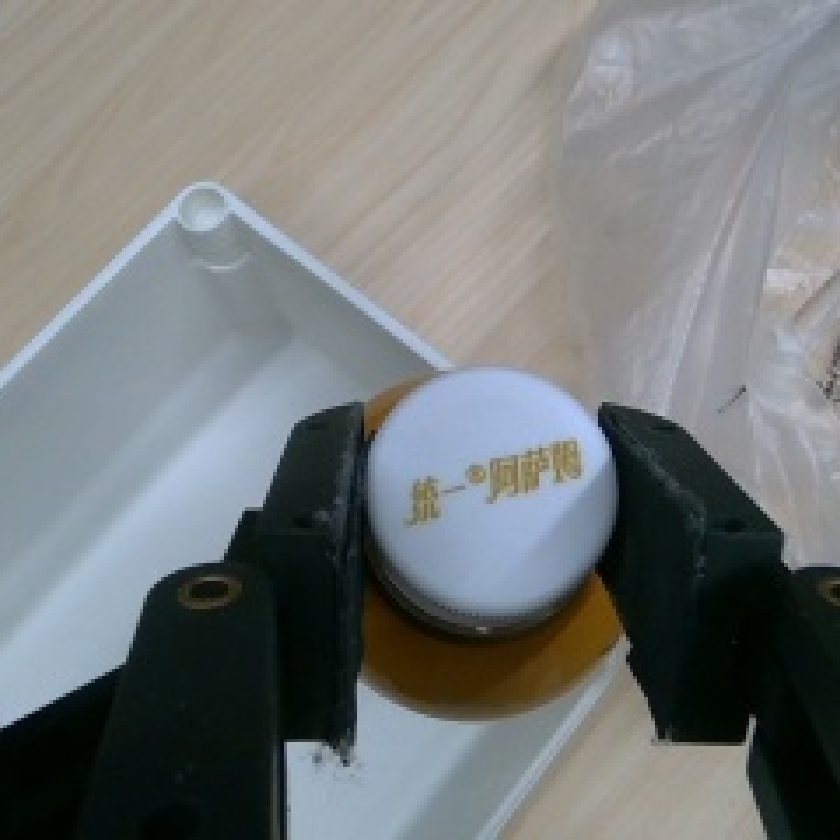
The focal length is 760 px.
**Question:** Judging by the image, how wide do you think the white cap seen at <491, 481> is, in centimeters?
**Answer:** About 3.0 centimeters.

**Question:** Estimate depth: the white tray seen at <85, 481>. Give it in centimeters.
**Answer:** About 30.3 centimeters.

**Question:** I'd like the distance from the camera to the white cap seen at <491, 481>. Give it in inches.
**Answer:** About 3.6 inches.

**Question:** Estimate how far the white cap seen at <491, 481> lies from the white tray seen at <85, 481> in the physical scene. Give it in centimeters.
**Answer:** About 25.5 centimeters.

